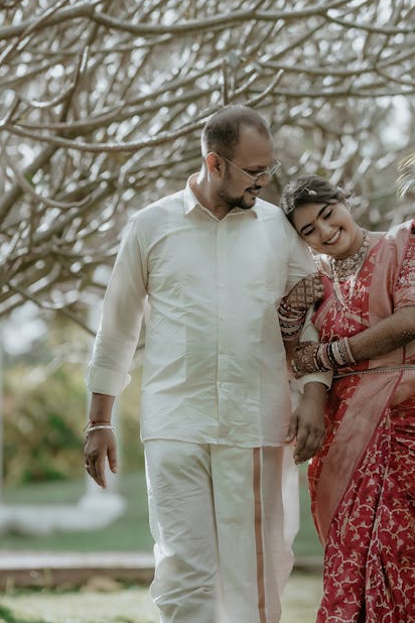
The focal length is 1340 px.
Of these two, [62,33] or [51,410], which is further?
[51,410]

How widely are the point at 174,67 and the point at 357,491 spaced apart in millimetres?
4311

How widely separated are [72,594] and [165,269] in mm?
5923

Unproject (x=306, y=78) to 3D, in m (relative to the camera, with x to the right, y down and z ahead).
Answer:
(0.61, -1.44, 8.15)

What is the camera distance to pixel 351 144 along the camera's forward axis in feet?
30.5

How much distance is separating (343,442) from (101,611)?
4746 mm

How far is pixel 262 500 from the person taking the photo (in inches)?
177

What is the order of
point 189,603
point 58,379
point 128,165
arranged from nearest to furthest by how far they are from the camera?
point 189,603
point 128,165
point 58,379

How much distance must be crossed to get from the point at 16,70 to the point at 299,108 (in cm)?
171

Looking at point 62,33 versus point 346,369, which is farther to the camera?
point 62,33

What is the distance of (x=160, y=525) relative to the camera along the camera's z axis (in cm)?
442

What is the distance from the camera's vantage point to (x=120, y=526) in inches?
733

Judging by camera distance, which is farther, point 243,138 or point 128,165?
point 128,165

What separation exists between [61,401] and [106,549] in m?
9.46

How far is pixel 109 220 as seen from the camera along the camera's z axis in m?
6.80

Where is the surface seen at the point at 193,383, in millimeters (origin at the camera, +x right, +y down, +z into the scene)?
(-44, 235, 4420)

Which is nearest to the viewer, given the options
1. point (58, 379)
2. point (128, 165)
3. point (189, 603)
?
point (189, 603)

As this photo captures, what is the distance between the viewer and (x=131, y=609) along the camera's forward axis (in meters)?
8.95

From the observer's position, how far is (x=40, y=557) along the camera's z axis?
1141cm

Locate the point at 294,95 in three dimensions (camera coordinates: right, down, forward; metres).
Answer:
(0.39, -0.97, 5.97)

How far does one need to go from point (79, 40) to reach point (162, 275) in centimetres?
279

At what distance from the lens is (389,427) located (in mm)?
4391

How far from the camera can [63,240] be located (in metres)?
6.79
